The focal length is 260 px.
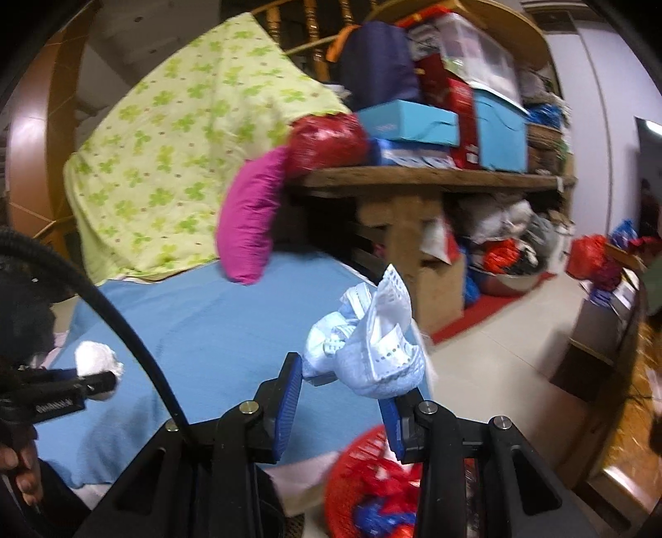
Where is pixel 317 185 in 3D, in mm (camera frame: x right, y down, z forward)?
(-40, -241, 541)

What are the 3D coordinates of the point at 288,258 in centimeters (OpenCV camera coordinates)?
(-14.4, -10.4, 77.6)

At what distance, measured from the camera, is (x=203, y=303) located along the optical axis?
0.56 metres

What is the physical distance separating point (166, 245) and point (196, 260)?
7.02 inches

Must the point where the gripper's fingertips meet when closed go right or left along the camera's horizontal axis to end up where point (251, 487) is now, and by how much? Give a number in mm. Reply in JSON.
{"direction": "left", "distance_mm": 21}

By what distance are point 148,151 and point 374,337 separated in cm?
138.6

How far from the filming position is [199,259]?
963mm

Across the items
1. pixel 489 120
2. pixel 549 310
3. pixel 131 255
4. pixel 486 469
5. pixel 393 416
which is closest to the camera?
pixel 486 469

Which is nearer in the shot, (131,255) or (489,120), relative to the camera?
(489,120)

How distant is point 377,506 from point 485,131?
3.418ft

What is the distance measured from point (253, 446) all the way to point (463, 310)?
1171mm

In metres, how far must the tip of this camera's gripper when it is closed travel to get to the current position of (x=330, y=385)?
0.22

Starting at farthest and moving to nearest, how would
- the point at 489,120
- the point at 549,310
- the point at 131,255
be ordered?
the point at 549,310, the point at 131,255, the point at 489,120

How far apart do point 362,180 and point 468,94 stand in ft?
1.78

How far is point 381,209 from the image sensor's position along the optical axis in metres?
0.62

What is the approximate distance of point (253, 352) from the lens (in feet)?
1.30

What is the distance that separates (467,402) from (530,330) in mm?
538

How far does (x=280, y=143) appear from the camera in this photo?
696 mm

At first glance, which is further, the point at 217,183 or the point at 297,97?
the point at 217,183

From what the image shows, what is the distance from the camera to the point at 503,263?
1014mm

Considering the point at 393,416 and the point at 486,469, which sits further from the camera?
the point at 393,416

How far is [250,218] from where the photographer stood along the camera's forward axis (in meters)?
0.59

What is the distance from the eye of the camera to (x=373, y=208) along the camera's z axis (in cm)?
61.1

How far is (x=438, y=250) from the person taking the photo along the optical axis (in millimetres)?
806

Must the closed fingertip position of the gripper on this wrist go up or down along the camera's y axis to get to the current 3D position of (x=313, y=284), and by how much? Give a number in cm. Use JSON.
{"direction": "up", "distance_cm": 5.4}

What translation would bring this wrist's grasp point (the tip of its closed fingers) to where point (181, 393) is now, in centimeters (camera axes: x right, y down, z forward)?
(-23.8, 12.1, 18.7)

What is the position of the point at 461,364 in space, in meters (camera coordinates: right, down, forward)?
(0.467, 0.270, 0.831)
